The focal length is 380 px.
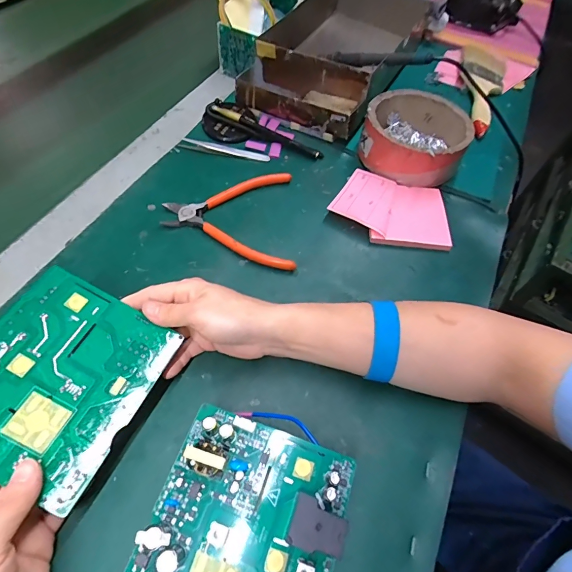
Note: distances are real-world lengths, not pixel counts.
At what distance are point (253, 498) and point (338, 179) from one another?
0.348 meters

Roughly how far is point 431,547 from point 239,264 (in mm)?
275

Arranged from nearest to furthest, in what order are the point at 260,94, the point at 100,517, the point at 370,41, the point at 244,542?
1. the point at 244,542
2. the point at 100,517
3. the point at 260,94
4. the point at 370,41

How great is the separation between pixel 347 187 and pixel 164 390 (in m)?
0.291

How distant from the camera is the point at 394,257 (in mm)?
393

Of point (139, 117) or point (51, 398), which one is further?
point (139, 117)

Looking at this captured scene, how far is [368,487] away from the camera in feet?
0.913

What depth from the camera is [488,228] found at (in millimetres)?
419

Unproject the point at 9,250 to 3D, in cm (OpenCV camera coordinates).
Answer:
(-26.5, -3.4, 36.1)

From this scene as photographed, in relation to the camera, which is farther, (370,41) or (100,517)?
(370,41)

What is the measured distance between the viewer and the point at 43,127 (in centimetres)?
51.7

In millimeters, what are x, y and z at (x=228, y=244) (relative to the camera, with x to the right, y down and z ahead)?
(-58, -42, 378)

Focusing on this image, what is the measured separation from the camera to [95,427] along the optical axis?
0.823ft

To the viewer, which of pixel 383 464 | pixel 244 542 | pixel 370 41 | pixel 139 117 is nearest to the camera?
pixel 244 542

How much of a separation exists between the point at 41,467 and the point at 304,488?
16.4 centimetres

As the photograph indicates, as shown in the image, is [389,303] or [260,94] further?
[260,94]

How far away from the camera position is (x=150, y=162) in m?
0.440

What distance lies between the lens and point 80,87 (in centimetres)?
54.0

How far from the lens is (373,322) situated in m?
0.286

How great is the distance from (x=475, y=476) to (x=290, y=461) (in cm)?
31.0

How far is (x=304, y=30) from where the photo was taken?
22.44 inches

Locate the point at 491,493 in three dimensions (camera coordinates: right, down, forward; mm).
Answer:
(232, 234, 424)

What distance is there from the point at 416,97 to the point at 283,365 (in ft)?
1.215
